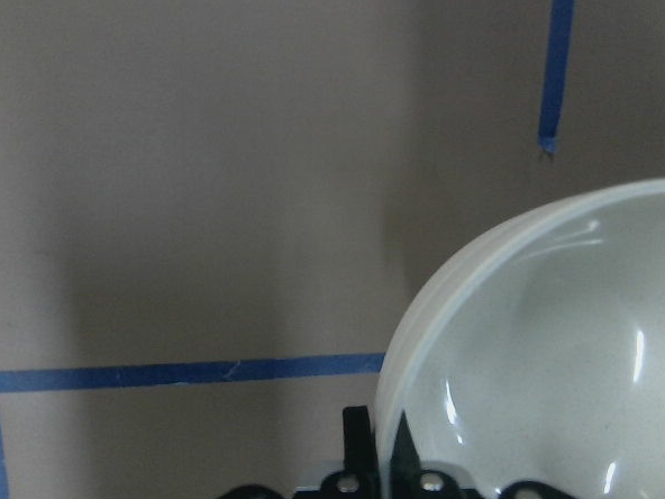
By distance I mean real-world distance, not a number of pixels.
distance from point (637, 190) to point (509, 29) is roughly 4.3 in
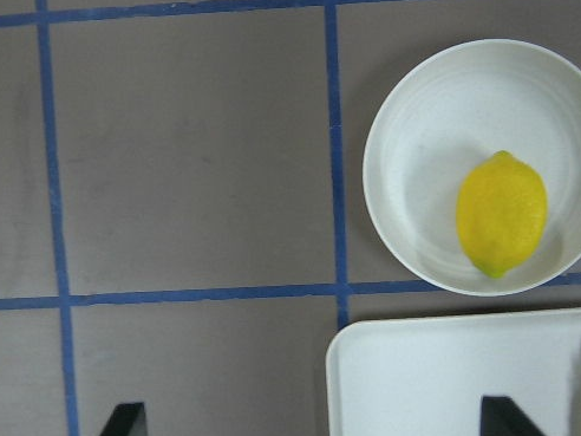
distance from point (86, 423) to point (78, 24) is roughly 13.4 in
